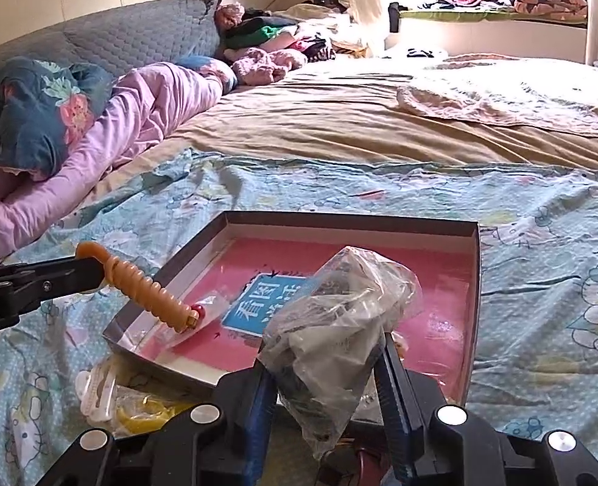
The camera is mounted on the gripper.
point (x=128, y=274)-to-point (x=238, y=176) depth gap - 17 inches.
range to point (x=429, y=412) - 3 inches.
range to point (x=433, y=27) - 91 inches.
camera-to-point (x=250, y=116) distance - 41 inches.
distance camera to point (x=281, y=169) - 26 inches.
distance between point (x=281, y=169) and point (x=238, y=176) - 3 inches.
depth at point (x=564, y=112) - 26 inches.
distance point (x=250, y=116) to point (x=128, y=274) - 37 inches.
